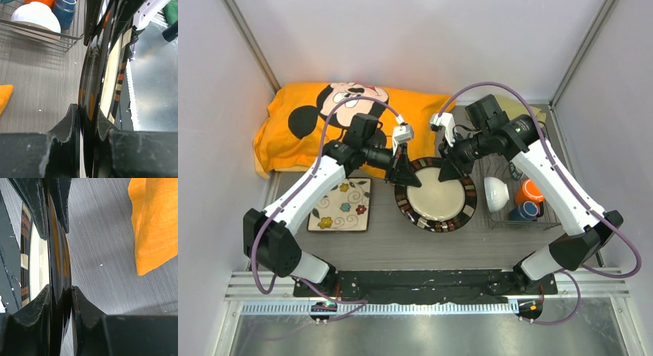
Q: Is 100 mm more than the distance from the fingertips to the plate at column 52, row 250?
[1] No
[2] Yes
A: 2
